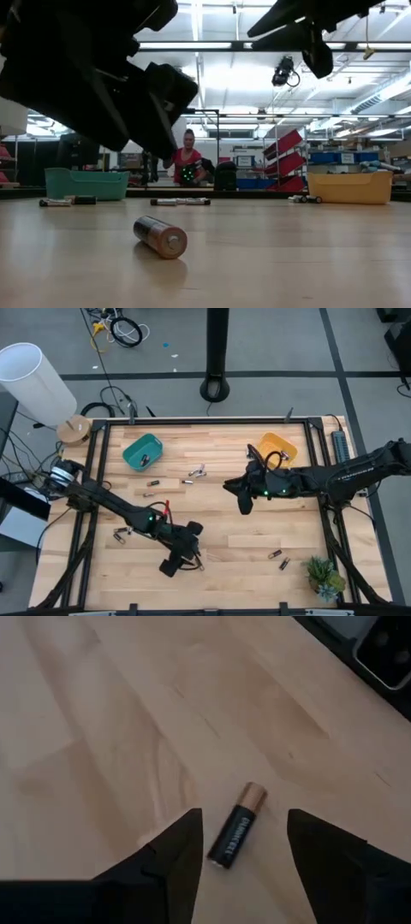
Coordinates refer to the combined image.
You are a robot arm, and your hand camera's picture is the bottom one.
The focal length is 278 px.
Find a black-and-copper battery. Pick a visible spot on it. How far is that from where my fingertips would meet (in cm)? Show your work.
Where the fingertips would meet: pixel (245, 820), depth ≈ 11.0 cm
Black-and-copper battery: pixel (235, 835), depth ≈ 15.0 cm
Ahead = object depth - fingertip depth = 15.0 - 11.0 = 4.0 cm
Right of the fingertips ≈ -0.2 cm
Down from the fingertips ≈ 1.5 cm
Distance = √(ahead² + right² + down²) = √(4.0² + (-0.2)² + 1.5²) = 4.3 cm
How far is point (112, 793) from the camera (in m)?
0.16
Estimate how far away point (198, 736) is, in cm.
18.1
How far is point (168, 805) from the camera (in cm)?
16.1
